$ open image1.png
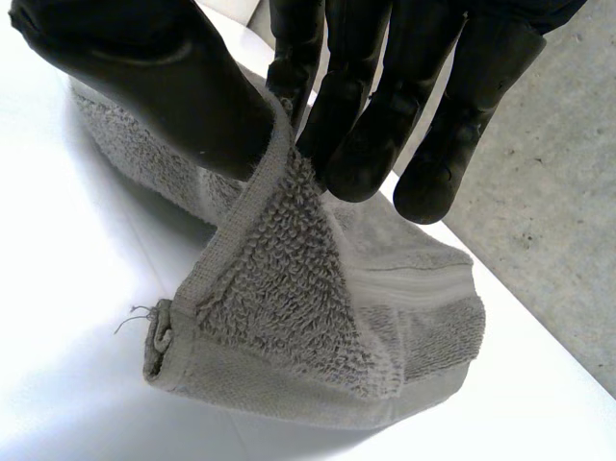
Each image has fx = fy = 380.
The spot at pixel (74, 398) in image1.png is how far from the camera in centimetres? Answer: around 15.7 cm
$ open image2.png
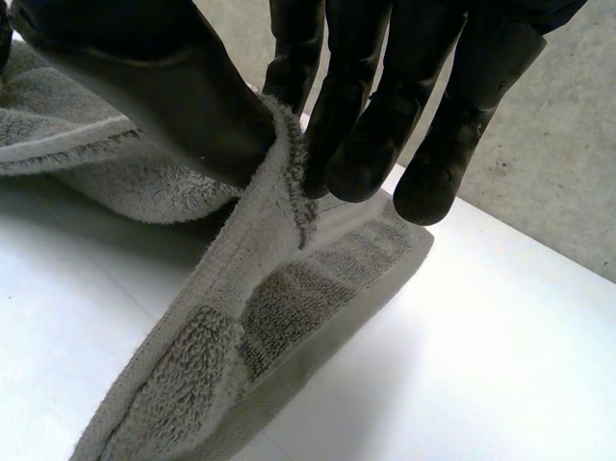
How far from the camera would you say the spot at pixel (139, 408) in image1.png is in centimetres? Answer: around 16.8 cm
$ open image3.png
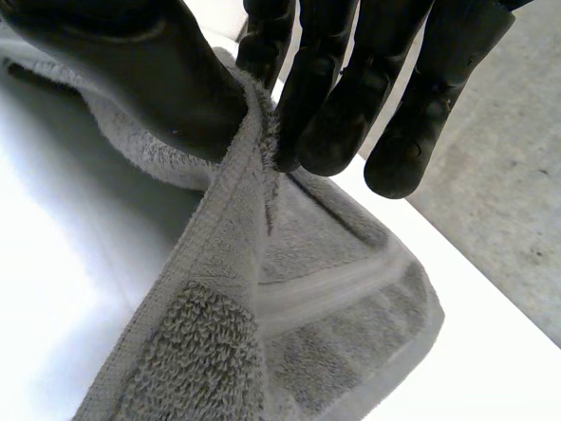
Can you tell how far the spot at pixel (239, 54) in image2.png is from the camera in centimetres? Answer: around 80.6 cm
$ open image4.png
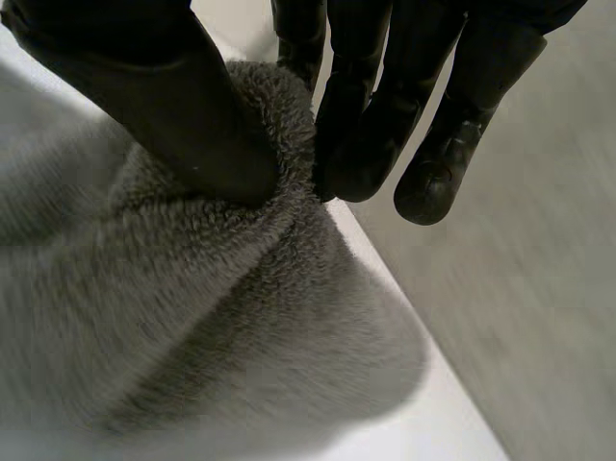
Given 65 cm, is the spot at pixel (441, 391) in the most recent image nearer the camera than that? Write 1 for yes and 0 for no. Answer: 1
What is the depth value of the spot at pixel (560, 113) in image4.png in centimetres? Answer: around 52.4 cm
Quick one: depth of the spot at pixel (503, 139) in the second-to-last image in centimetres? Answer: around 55.8 cm
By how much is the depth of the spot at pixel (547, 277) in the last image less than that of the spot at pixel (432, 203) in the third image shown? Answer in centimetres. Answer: 12.0 cm
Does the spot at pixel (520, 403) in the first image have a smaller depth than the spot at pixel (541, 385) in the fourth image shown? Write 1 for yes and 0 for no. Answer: 1
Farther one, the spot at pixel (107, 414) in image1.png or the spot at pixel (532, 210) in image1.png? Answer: the spot at pixel (532, 210) in image1.png
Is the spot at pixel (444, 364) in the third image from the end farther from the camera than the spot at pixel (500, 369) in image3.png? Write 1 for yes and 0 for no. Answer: 0
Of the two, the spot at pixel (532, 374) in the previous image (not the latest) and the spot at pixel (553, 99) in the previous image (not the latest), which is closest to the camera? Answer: the spot at pixel (532, 374) in the previous image (not the latest)
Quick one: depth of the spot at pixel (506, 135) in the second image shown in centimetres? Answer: around 56.1 cm
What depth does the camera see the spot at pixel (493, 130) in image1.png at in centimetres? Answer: around 59.5 cm
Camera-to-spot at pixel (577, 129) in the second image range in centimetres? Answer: around 51.2 cm
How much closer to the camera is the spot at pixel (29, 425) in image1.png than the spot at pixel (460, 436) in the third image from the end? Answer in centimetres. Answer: 8.1 cm
